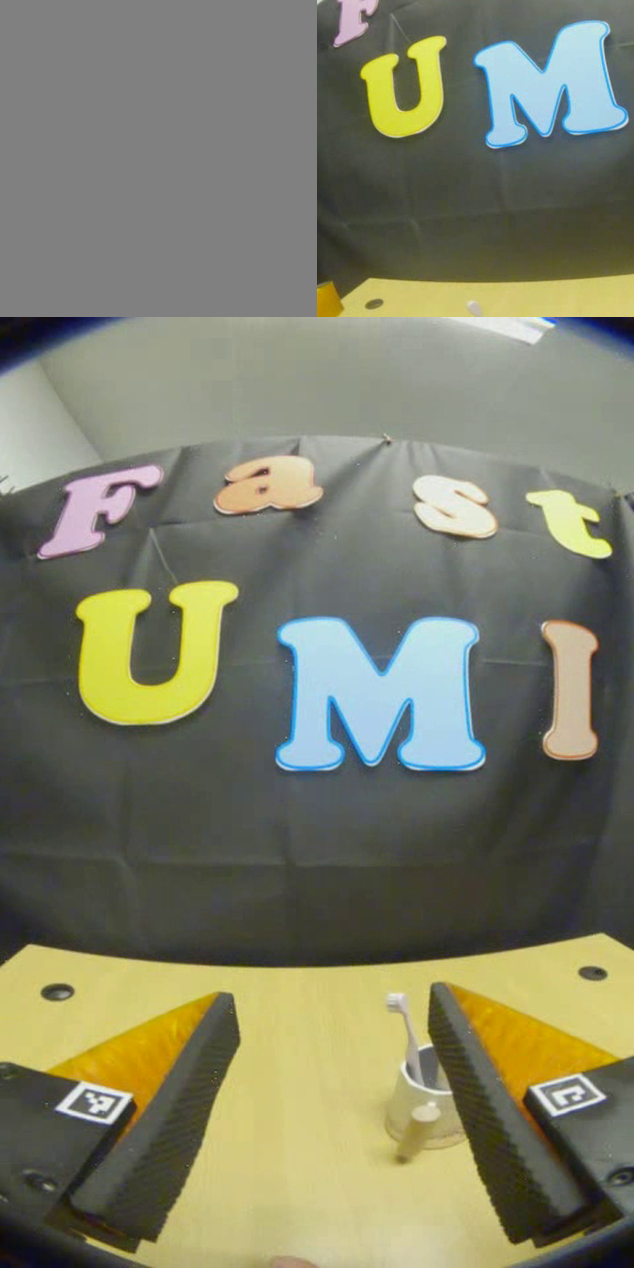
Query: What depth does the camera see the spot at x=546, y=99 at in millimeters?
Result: 719
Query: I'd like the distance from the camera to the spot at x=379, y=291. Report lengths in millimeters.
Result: 741
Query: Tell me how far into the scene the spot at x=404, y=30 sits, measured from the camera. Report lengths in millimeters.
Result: 895
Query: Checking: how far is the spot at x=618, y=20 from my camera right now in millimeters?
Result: 633
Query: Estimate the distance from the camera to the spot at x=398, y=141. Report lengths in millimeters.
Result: 908
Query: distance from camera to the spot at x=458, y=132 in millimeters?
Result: 830
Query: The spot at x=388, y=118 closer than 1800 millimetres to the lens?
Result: yes
